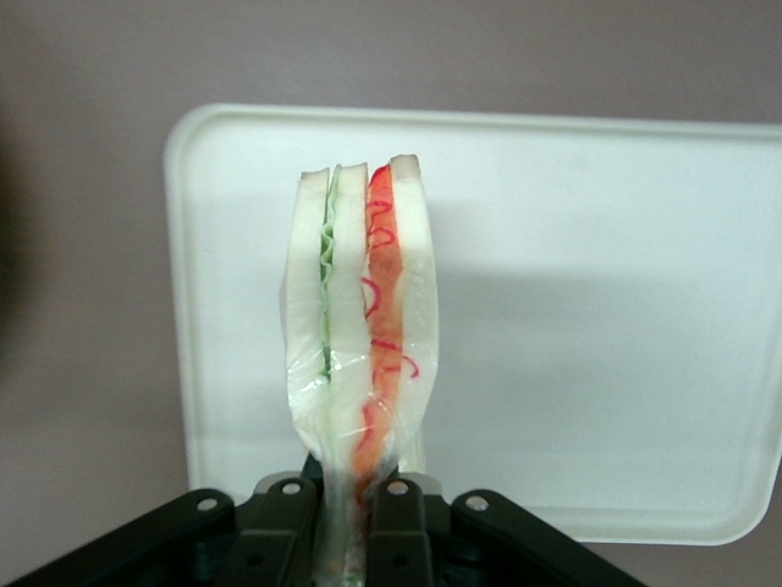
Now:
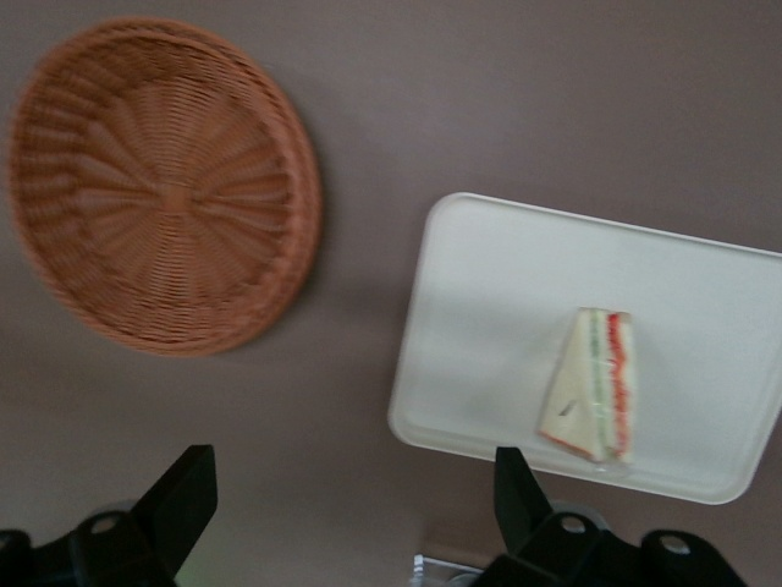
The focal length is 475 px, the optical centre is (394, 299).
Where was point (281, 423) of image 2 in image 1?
[42, 528]
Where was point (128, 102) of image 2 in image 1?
out of view
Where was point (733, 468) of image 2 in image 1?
[740, 484]
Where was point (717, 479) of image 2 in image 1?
[719, 504]
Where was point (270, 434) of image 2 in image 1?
[29, 547]
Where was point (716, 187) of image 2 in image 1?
[642, 35]
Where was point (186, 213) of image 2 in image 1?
out of view
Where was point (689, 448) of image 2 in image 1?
[669, 464]
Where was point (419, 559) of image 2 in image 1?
out of view
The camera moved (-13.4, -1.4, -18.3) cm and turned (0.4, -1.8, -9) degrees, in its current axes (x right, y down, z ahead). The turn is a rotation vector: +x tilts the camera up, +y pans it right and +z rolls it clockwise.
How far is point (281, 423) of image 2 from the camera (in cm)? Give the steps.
In image 1: (42, 528)
Lens distortion: small
Without the rotation = (42, 528) rotated by (-0.4, 1.8, 9) degrees = (33, 471)
Disparity in x = 33 - 281 = -248 px
Pixels from centre = 33 - 394 = -361 px
Depth = (focal length * move right - pixels from centre * move ahead) / disparity = (475 * (-13.4) - (-361) * (-18.3)) / (-248) = (-6365 - 6606.3) / (-248) = -12971.3 / (-248) = 52.3 cm
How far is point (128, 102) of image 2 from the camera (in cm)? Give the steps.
In image 1: out of view, so can't triangulate
Depth ≈ 44.4 cm
